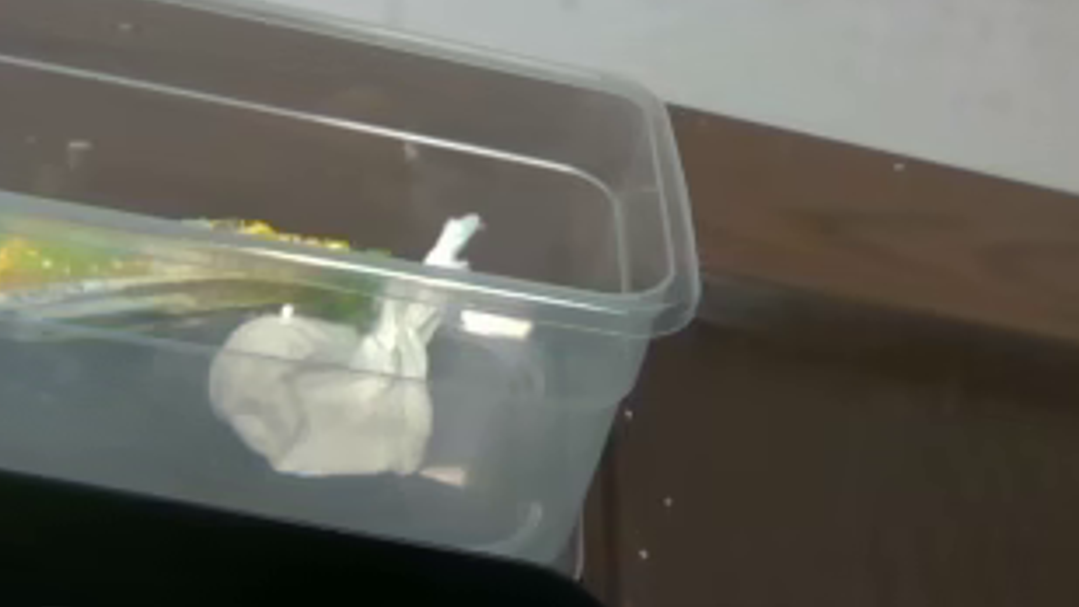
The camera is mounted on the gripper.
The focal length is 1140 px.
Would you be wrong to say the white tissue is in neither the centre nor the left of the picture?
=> yes
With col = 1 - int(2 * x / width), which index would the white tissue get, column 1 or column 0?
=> column 1
